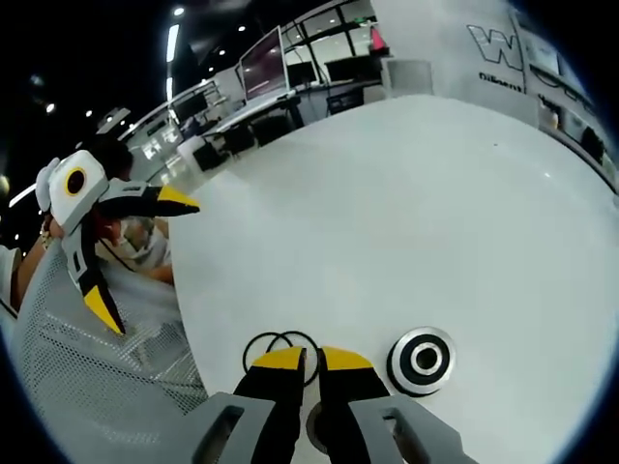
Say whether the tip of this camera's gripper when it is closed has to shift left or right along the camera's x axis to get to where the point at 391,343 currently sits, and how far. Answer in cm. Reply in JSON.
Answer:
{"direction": "right", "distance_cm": 5.0}

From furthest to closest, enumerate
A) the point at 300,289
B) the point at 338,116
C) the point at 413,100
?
the point at 413,100
the point at 338,116
the point at 300,289

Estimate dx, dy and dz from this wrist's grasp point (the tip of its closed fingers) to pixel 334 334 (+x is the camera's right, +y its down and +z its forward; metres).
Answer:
(0.012, 0.001, 0.010)

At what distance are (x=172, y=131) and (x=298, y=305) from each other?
5.509 metres

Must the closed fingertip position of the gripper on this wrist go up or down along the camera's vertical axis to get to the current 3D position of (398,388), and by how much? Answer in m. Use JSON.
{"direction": "down", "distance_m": 0.023}

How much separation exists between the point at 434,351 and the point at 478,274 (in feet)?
0.286

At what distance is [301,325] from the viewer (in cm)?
14.7

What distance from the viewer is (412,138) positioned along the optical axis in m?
0.321

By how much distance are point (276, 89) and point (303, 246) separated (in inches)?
22.45

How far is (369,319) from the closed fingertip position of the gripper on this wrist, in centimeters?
4.0

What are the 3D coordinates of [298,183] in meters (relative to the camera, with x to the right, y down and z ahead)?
(-0.020, -0.095, 0.293)

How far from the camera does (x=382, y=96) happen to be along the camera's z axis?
4.929 ft

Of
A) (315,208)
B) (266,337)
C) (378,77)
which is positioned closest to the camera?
(266,337)

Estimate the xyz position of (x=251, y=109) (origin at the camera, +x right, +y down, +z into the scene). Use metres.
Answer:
(-0.163, -0.373, 0.447)

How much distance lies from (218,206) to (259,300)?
224 millimetres

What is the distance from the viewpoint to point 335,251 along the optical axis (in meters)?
0.187

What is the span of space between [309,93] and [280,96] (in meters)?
1.600

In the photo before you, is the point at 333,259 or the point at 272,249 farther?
the point at 272,249

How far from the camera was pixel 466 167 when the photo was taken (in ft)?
0.736

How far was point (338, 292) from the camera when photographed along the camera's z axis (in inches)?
6.24

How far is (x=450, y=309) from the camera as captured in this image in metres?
0.120

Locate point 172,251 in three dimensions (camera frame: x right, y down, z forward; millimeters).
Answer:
(-224, 8, 275)

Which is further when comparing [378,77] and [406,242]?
[378,77]

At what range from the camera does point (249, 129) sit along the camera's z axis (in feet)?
9.647

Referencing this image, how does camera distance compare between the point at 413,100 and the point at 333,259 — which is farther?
the point at 413,100

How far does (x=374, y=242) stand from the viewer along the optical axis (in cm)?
18.2

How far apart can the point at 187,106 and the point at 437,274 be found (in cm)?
386.3
